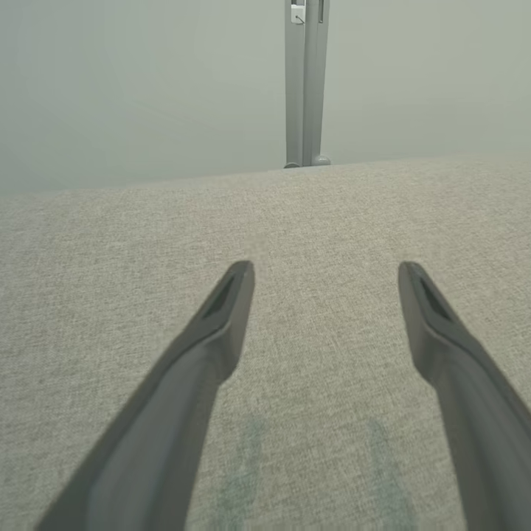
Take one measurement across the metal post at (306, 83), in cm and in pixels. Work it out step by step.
Real span ≈ 6.4 cm
Endpoints: (285, 83), (323, 84)
Span in pixels = √((323 − 285)² + (84 − 83)²) = 38 px
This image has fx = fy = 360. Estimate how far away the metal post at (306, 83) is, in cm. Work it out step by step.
Depth = focal length × real span / span in pixels = 360 × 6.4 / 38 = 60.6 cm
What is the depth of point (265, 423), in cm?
13.6
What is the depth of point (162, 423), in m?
0.064
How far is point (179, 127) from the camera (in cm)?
56.3
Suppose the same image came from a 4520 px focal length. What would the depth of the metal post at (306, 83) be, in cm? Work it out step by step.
Depth = focal length × real span / span in pixels = 4520 × 6.4 / 38 = 761.3 cm
